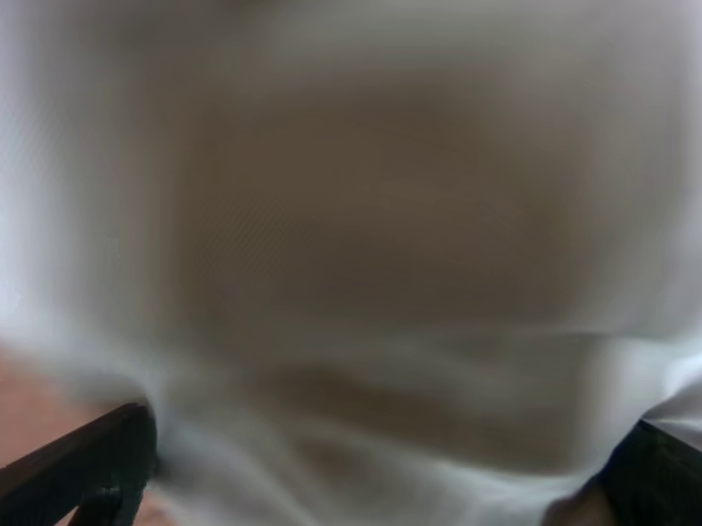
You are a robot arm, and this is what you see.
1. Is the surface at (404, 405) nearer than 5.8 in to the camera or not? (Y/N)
Y
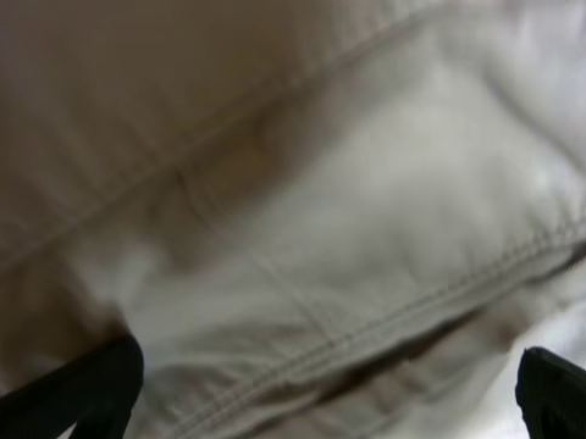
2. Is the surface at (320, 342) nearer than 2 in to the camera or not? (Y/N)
N
